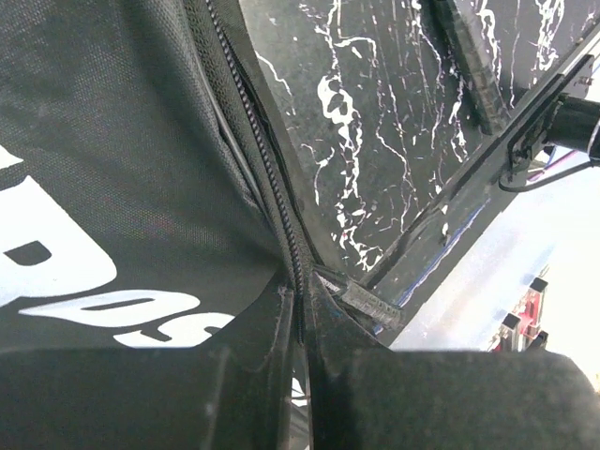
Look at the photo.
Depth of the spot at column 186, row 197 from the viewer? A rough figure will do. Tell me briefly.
210 mm.
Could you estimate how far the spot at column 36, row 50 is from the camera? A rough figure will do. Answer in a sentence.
The spot at column 36, row 50 sits about 157 mm away.
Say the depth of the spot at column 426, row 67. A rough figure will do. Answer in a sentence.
The spot at column 426, row 67 sits about 330 mm away.
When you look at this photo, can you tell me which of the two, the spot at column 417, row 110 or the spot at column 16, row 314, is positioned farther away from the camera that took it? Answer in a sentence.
The spot at column 417, row 110 is farther.
